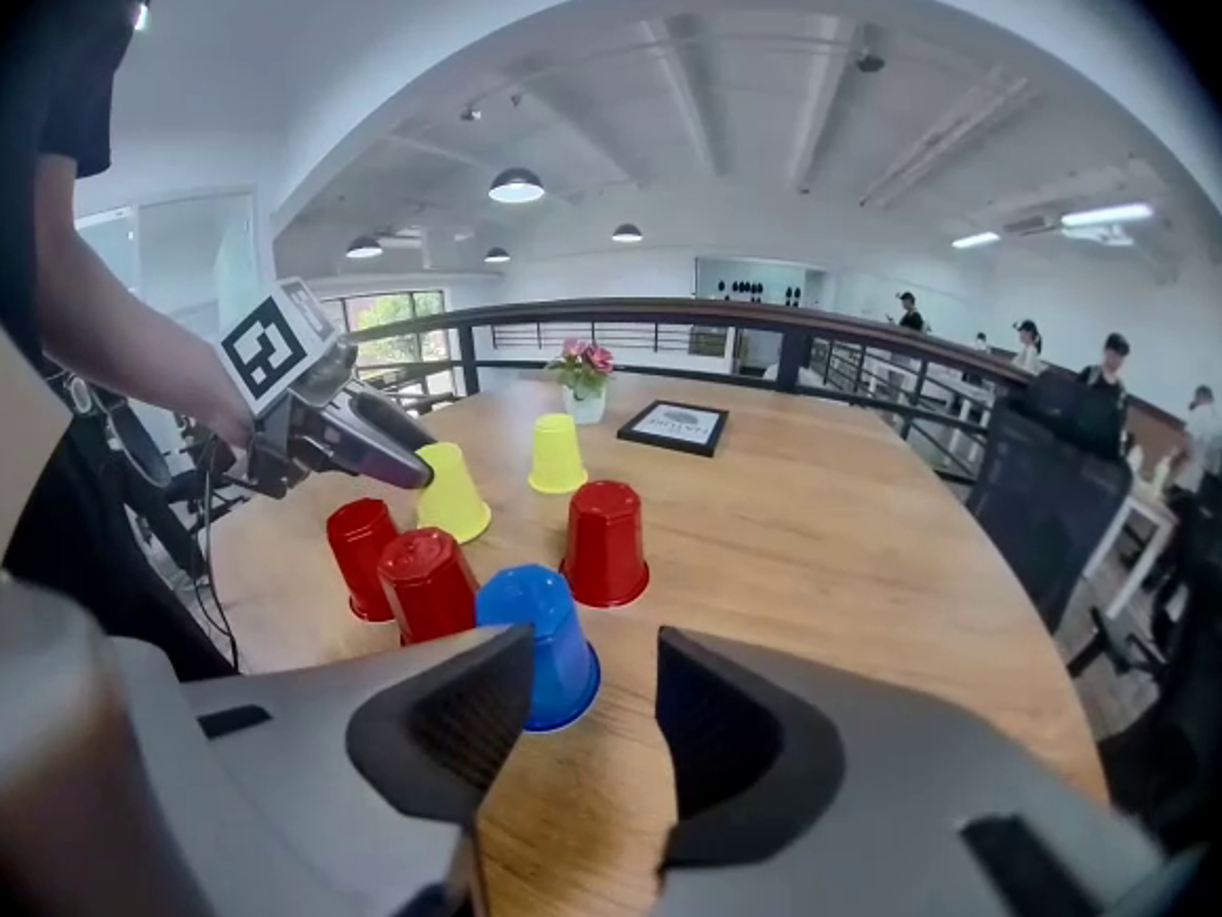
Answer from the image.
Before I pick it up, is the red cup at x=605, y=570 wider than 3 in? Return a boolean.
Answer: False
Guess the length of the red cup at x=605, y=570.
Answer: 3.7 in
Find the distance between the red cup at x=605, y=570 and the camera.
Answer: 8.7 in
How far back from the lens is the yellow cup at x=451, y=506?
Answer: 10.5 in
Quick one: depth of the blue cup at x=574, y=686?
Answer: 6.1 in
